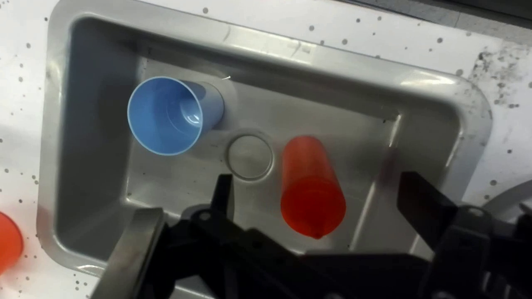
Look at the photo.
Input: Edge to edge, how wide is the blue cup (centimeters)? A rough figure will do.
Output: Roughly 6 centimetres
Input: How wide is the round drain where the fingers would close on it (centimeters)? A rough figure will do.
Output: Roughly 4 centimetres
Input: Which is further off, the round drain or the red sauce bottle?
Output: The round drain
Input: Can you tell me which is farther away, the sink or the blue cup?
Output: The blue cup
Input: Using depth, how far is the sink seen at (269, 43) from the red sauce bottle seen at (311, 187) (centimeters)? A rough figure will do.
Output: Roughly 8 centimetres
